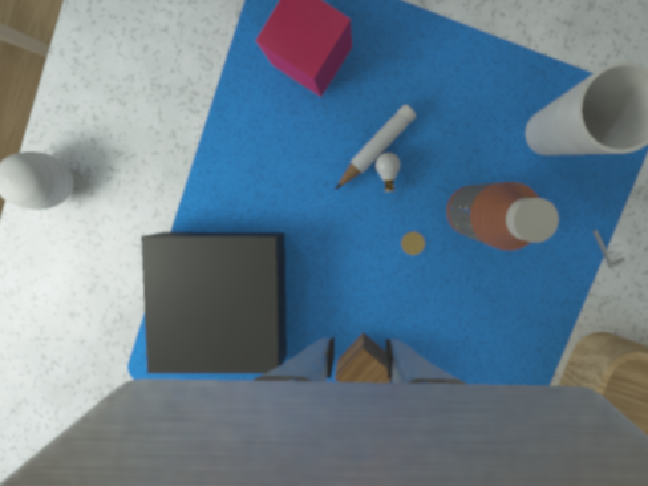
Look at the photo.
Estimate how far from the lens the marker @ 377,144 is. [mm] Just the number. -> 348
How far away from the viewer does the box @ 214,302 sit (mm)? Just the number. -> 364
How do the coin @ 413,243 and the bottle @ 502,214 compare, which is closer to the camera? -> bottle
Measure how far the bottle @ 502,214 and the marker @ 377,144 are from each other. [mm] Just the number. -> 149
What is the distance between the camera and the block @ 363,363 (mm)? Just the number. -> 354
Checking: how far is the spot at 21,303 from my camera right now (mm)? Just the number. -> 430
Is the separation between the bulb @ 388,169 and the camera under 200 millimeters? Return a boolean. -> False
